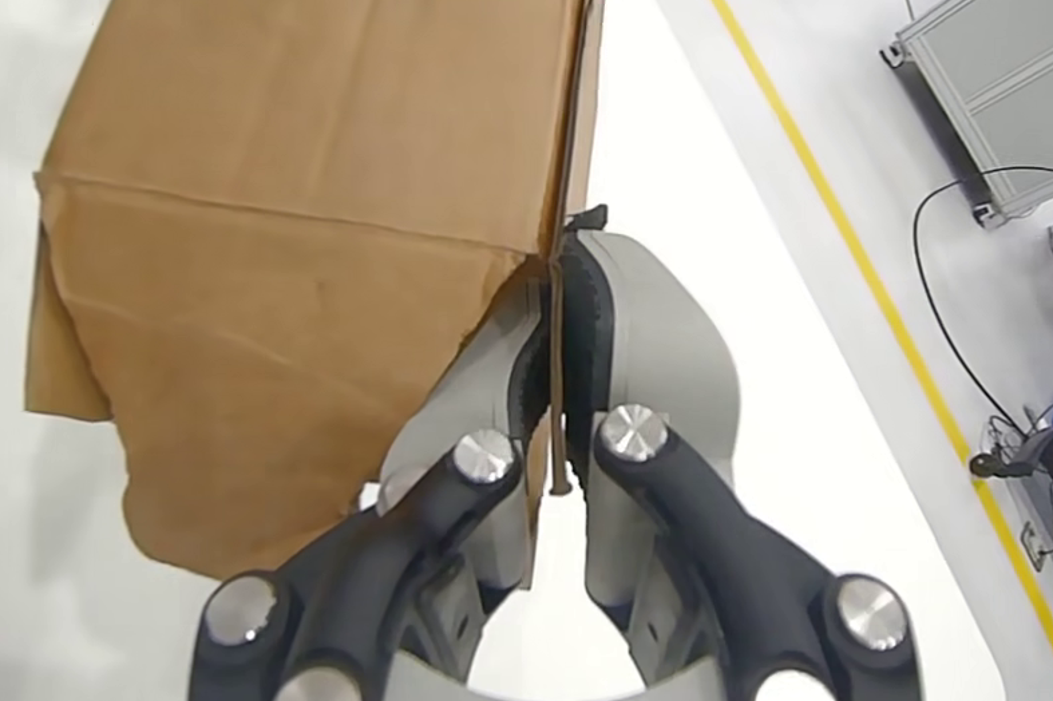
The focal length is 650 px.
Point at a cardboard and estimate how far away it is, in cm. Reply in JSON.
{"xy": [331, 114], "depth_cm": 10.6}
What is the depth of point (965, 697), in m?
0.46
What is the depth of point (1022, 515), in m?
2.03
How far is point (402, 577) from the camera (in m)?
0.07
